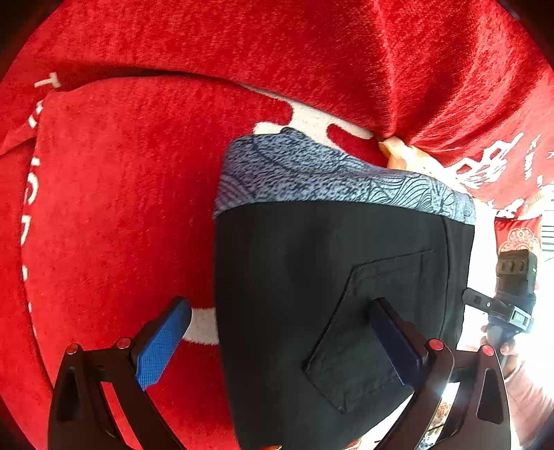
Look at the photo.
**Question:** how far between the point at column 375, row 136 and the red cover at pixel column 113, row 194
Give it in cm. Round it.
**Answer:** 26 centimeters

**Question:** What's the camera's distance to the red cover at pixel column 113, row 194? Give it in cm. Round it.
**Answer:** 11 centimeters

**Question:** Estimate depth: the point at column 115, row 259. Give it in cm. Round it.
**Answer:** 11 centimeters

**Question:** What's the camera's distance to the point at column 342, row 82? Give it in cm. Round it.
**Answer:** 12 centimeters

